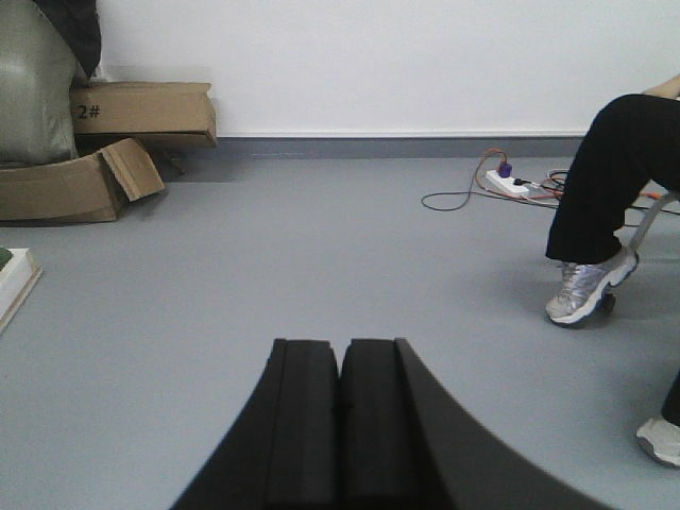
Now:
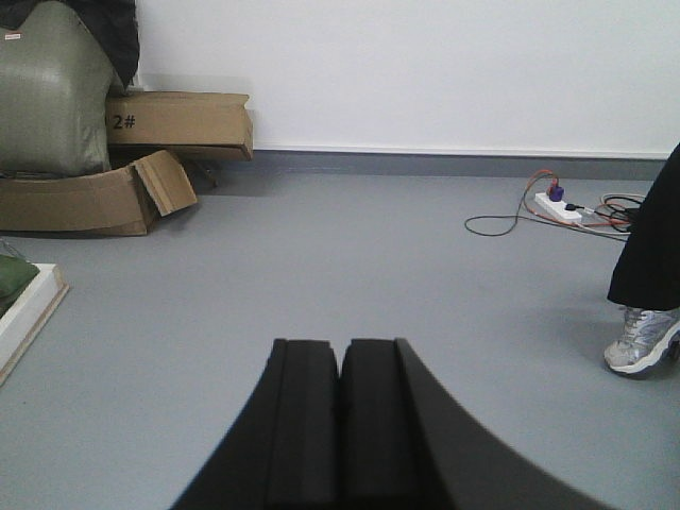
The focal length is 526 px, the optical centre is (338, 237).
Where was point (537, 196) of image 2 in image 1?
[487, 173]
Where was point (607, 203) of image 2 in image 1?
[552, 178]
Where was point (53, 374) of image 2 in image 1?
[32, 350]
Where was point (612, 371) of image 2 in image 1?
[553, 322]
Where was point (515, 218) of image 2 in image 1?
[468, 194]
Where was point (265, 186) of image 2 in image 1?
[230, 172]
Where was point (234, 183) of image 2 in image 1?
[200, 170]
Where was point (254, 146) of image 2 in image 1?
[218, 133]
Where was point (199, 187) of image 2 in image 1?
[165, 174]
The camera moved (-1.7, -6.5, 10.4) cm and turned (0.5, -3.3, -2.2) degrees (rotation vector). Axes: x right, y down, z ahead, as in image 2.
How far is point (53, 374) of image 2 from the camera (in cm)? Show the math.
Match in image 1: (32, 350)
Lens distortion: small
Corrected for the turn = (32, 350) rotated by (-0.5, 3.3, 2.2) degrees = (67, 340)
Disparity in y = 340 - 374 = -34 px
Pixels from centre = 340 - 237 = 103 px
Depth = (focal length * move down - pixels from centre * move ahead) / disparity = (526 * (-6.5) - 103 * 10.4) / (-34) = (-3419 - 1071.2) / (-34) = -4490.2 / (-34) = 132.1 cm
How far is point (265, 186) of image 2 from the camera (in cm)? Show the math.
Match in image 1: (230, 172)
Lens distortion: small
Corrected for the turn = (230, 172) rotated by (-0.5, 3.3, 2.2) degrees = (264, 174)
Disparity in y = 174 - 186 = -12 px
Pixels from centre = 174 - 237 = -63 px
Depth = (focal length * move down - pixels from centre * move ahead) / disparity = (526 * (-6.5) - (-63) * 10.4) / (-12) = (-3419 - (-655.2)) / (-12) = -2763.8 / (-12) = 230.3 cm
